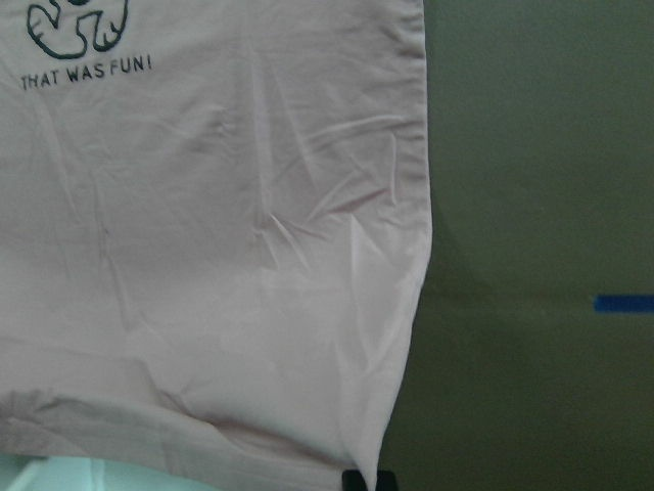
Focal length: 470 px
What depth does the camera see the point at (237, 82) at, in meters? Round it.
Around 0.31 meters.
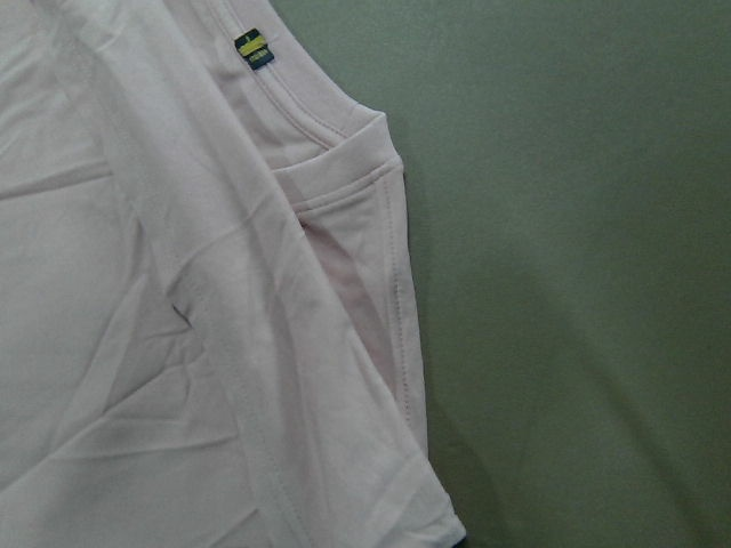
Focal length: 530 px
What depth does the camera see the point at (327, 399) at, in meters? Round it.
Around 0.20 meters.
